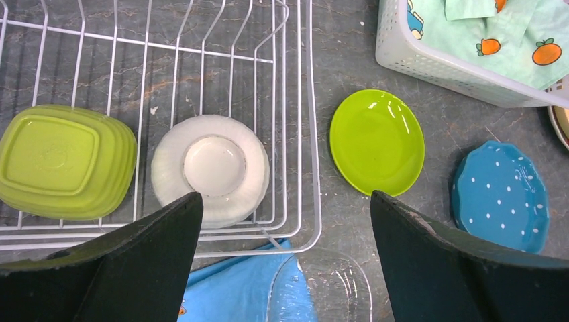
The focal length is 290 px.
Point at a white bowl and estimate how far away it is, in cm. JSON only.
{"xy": [210, 161], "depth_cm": 24.6}
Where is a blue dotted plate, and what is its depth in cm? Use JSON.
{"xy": [498, 188], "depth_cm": 46.5}
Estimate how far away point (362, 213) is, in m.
0.389
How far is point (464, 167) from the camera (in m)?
0.429
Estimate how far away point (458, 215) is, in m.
0.419
